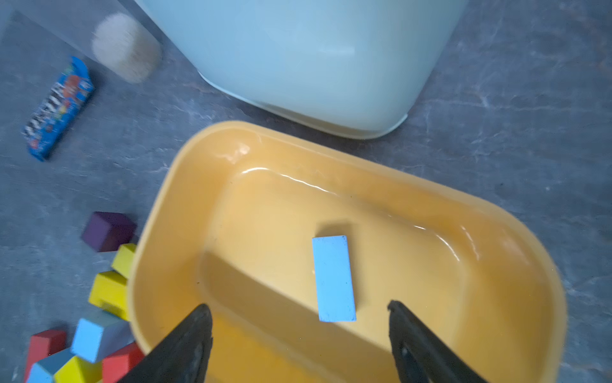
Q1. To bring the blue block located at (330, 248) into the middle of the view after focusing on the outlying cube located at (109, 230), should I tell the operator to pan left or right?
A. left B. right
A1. B.

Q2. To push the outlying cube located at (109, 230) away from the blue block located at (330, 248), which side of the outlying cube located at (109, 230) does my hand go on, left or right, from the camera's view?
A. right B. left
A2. A.

